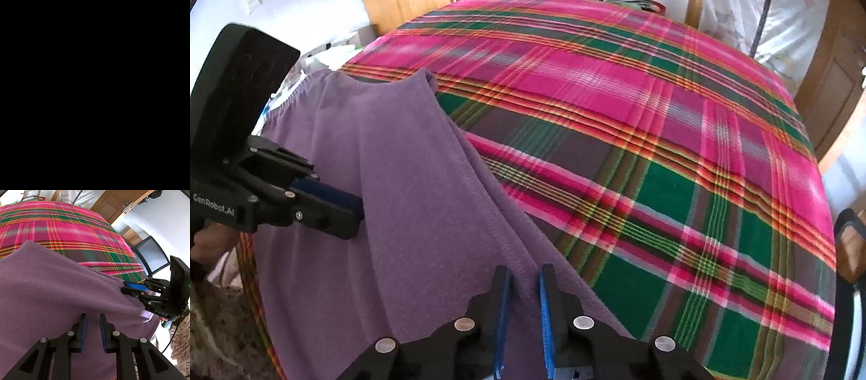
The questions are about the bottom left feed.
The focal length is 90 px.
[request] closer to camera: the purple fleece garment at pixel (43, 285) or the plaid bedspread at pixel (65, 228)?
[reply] purple fleece garment
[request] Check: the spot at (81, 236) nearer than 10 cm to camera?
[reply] No
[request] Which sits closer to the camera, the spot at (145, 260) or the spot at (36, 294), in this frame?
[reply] spot at (36, 294)
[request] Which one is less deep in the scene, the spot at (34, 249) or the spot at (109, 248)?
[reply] spot at (34, 249)
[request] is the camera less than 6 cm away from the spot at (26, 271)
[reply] No
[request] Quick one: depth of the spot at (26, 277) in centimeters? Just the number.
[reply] 8.7
